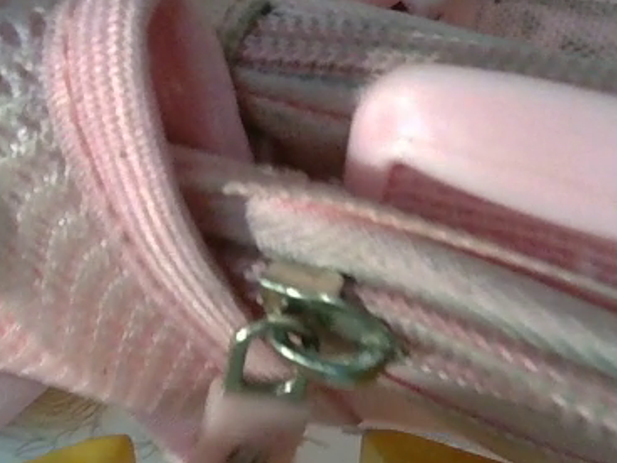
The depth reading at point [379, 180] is 64 millimeters.
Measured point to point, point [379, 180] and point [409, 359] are 18 millimeters apart.
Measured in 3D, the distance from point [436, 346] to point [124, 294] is 32 millimeters.
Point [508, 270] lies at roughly 62 millimeters from the camera.
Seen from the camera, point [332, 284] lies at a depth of 64 millimeters.
